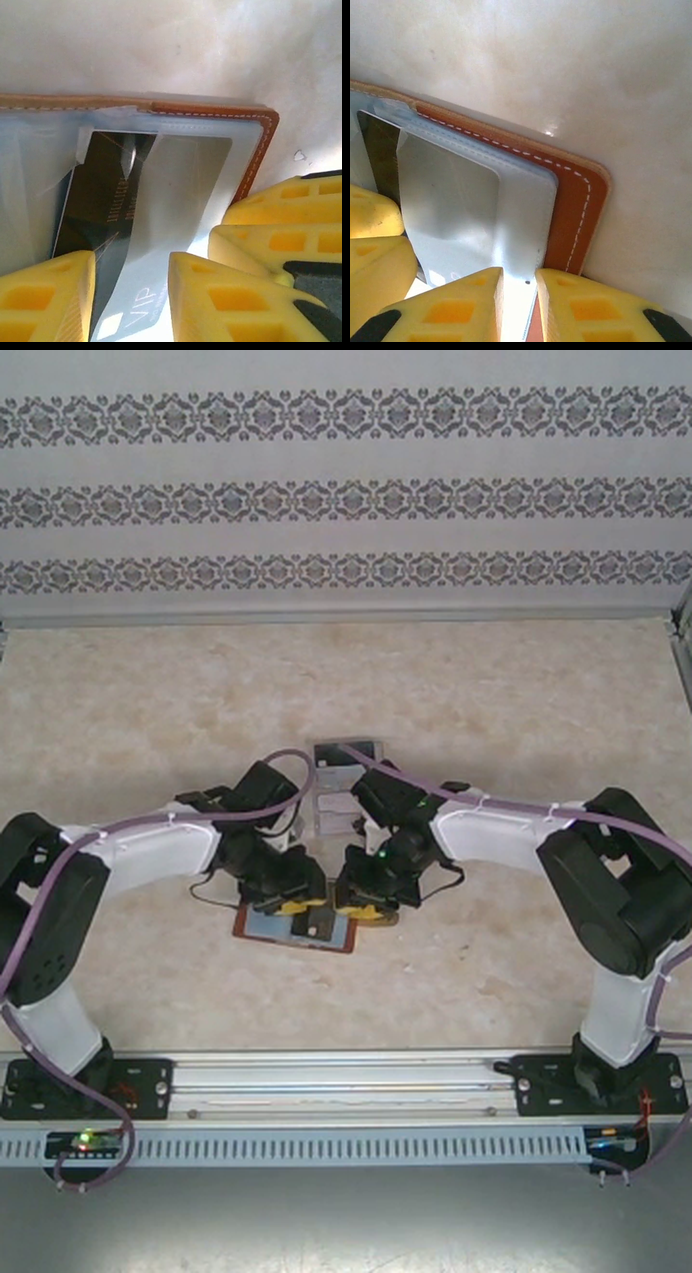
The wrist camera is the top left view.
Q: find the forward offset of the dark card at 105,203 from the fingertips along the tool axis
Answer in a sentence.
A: The gripper's remaining advance to be level with the dark card at 105,203 is 0.6 centimeters.
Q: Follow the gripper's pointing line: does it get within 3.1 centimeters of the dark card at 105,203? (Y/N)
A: Y.
